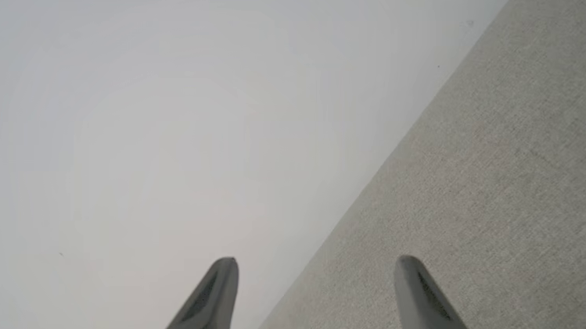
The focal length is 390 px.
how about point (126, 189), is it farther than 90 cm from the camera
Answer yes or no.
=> no
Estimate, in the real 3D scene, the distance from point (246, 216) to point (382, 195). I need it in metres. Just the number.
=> 0.325
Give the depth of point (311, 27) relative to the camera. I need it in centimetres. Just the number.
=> 53.3
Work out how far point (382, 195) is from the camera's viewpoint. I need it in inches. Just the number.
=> 14.5
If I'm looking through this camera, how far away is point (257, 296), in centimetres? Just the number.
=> 70.8
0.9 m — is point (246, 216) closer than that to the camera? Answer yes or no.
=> yes
